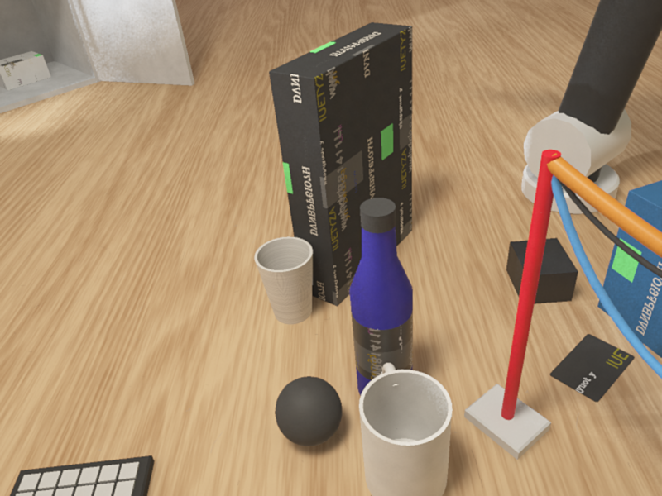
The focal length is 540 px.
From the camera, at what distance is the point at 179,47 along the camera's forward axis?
1.41 m

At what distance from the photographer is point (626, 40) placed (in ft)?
2.24

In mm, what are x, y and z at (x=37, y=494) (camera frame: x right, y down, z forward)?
(-274, 231, 508)

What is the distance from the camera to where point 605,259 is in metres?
0.74

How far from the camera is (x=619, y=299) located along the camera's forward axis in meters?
0.63

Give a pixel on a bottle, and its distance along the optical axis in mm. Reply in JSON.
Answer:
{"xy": [381, 298], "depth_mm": 490}

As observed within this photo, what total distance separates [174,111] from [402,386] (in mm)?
1057

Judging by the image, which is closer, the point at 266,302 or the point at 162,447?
the point at 162,447

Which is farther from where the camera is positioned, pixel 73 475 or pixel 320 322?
pixel 320 322

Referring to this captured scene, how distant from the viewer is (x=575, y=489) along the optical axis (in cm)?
48.7

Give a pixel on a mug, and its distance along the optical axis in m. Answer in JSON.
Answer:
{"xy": [405, 420], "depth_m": 0.521}

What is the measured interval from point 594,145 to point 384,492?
1.846ft

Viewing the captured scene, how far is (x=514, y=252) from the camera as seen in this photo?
69.6 cm

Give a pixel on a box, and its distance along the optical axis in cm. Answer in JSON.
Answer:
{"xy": [346, 144], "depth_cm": 61.3}

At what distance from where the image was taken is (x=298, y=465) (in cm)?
53.0

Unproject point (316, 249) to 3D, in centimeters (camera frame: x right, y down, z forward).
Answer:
(-1.8, 0.2, 67.1)

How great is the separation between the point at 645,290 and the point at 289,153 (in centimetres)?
41.7

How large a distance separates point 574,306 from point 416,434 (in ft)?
0.93

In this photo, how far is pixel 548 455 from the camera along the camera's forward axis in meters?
0.52

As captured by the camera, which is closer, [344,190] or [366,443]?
[366,443]

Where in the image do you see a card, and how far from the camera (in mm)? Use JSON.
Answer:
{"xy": [592, 367], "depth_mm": 594}
